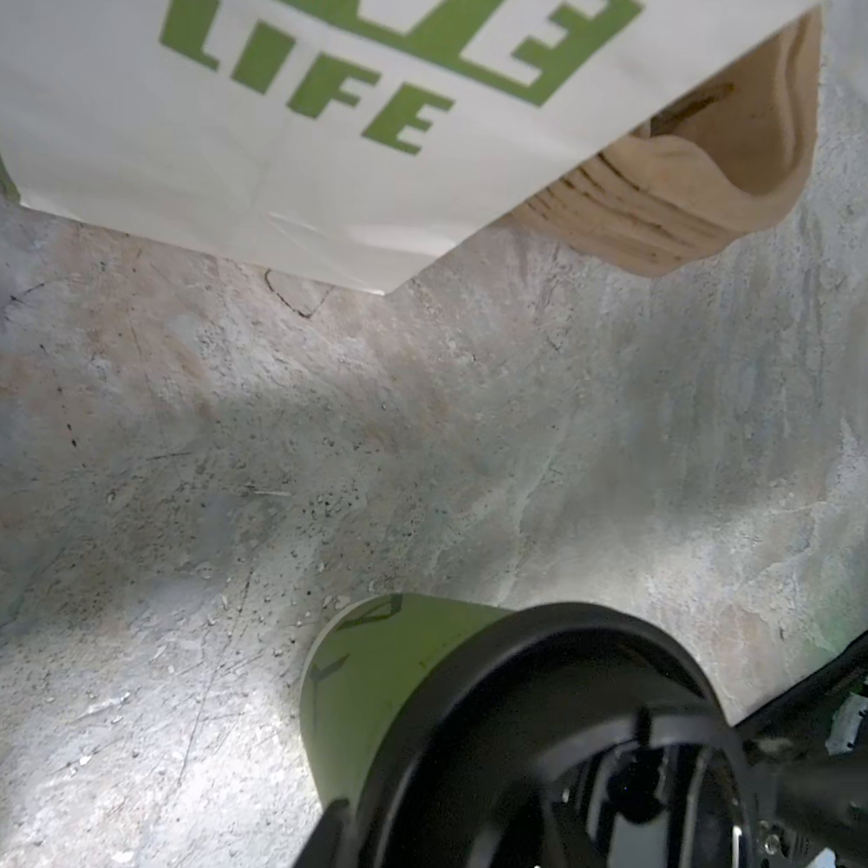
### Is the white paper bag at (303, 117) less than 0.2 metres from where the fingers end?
yes

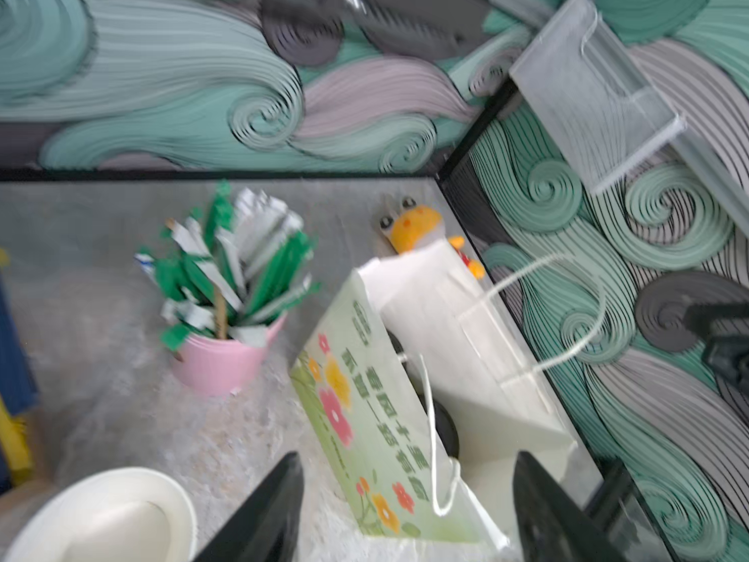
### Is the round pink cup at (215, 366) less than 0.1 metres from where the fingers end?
no

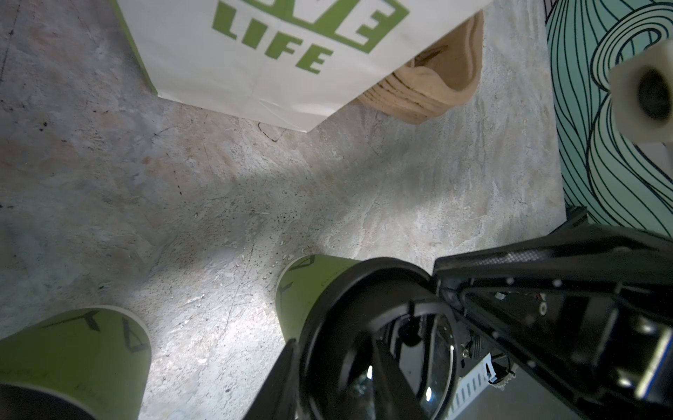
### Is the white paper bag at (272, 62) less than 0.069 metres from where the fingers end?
no

